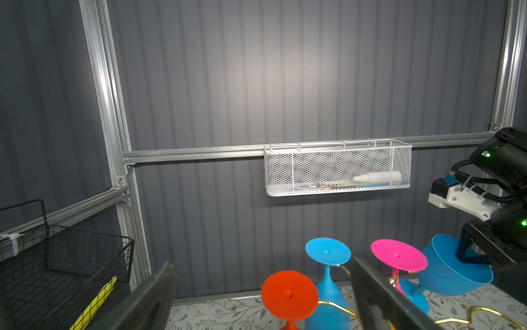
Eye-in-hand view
(1) Report the distance the yellow marker lies ahead of the fingertips along the gripper's heading. Give it in mm. Tell me briefly.
Solution: 91 mm or so.
(2) lateral delta fingertips to the yellow marker
Give it in mm. Tell me briefly.
Solution: Approximately 255 mm to the left.
(3) What vertical jog, in the gripper's frame, puts the fingertips in line with the yellow marker in mm? Tell me briefly.
Solution: 219 mm down.
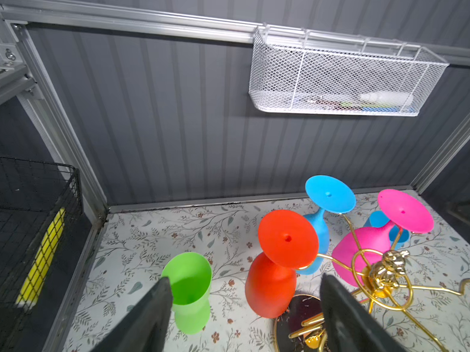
(4) Report the distance the yellow marker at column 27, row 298 lies ahead of the fingertips along the gripper's heading. Give it in mm. Tell me briefly.
Solution: 73 mm or so.
(5) lateral delta fingertips to the yellow marker
Give it in mm. Tell me briefly.
Solution: Approximately 223 mm to the left.
(6) What vertical jog, in the gripper's frame, puts the fingertips in line with the yellow marker in mm? Tell me briefly.
Solution: 114 mm down.
